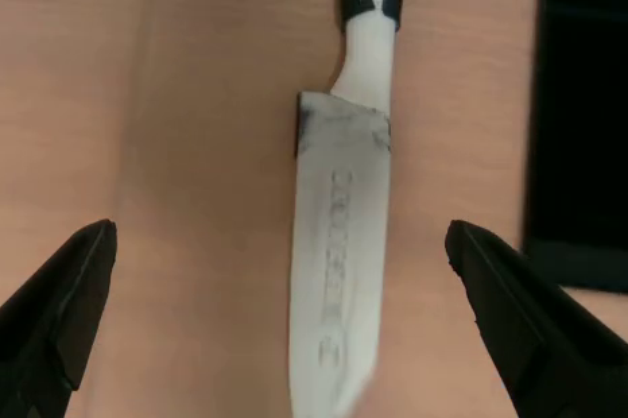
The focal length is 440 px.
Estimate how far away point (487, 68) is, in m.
0.251
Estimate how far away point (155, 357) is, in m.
0.227
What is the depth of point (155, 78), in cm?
24.5
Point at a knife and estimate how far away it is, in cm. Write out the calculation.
Position in the image: (341, 270)
Endpoints: (294, 221), (385, 226)
Size in the image = √((385 - 294)² + (226 - 221)²) = 91 px
Real size ≈ 4.7 cm
Depth = focal length × real size / size in the image = 440 × 4.7 / 91 = 22.7 cm
